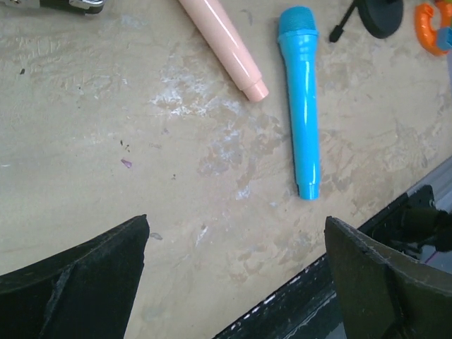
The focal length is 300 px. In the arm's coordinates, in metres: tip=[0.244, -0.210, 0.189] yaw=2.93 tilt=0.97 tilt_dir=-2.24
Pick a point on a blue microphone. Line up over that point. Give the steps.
Blue microphone: at (299, 33)
Where the gripper would land: (144, 194)
Offset right in the image ≈ 0.160 m
Offset up in the image ≈ 0.183 m
Image right, in the arm's axes = (cos(yaw), sin(yaw)) = (cos(2.93), sin(2.93)) = (-0.978, 0.210)
Image up, in the arm's axes = (-sin(yaw), cos(yaw)) = (-0.210, -0.978)
Move = offset right · image right + offset up · image up = 0.160 · (-0.978, 0.210) + 0.183 · (-0.210, -0.978) = (-0.195, -0.145) m
Target = tip + move = (0.244, -0.210) + (-0.195, -0.145) = (0.049, -0.355) m
Distance to move = √((-0.195)² + (-0.145)²) = 0.243 m
Already lined up (within 0.02 m)? 0.243 ≥ 0.02, so no
